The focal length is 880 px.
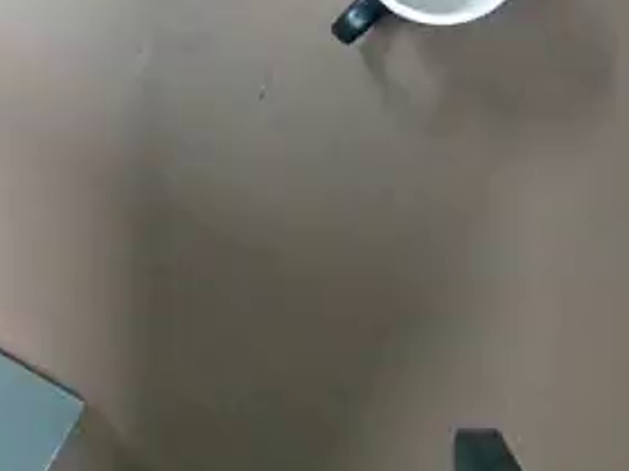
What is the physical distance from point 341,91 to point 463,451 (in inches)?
17.05

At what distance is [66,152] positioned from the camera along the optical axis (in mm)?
567

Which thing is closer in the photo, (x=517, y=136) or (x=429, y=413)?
(x=517, y=136)

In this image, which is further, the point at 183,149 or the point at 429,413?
the point at 429,413

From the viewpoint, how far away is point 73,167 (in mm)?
569

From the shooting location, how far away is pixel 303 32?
550 mm

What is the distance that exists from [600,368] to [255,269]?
0.776 ft

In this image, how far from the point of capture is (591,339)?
59.7 centimetres

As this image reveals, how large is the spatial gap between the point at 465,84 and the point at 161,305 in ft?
0.813

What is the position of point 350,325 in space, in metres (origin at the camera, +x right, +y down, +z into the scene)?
(0.023, 0.058, 0.595)

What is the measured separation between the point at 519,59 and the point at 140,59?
24.2 cm

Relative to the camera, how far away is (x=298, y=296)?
59.0cm

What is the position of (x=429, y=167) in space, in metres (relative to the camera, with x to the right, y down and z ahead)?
(0.074, -0.045, 0.570)

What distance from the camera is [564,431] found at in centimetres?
61.2

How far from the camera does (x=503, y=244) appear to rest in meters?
0.582

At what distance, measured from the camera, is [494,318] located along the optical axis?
0.594 metres

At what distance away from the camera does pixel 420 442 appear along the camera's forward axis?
2.014ft

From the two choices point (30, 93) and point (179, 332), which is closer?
point (30, 93)

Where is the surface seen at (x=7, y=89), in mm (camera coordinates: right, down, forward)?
(-202, -96, 557)

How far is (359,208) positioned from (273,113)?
83 mm

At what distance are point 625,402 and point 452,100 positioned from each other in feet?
0.764
